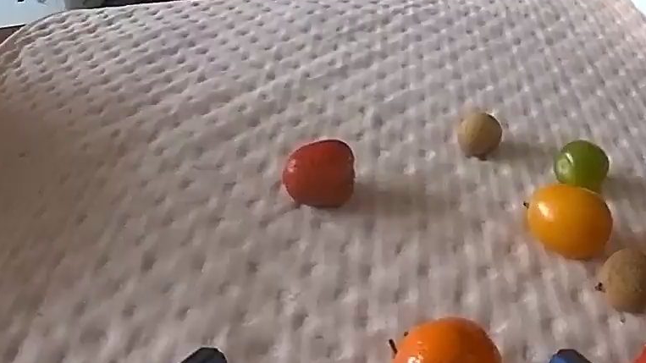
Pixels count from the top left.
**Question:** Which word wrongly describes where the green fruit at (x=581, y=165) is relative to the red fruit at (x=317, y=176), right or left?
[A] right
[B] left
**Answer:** B

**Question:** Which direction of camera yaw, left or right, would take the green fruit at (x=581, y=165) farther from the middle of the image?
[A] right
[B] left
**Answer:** B

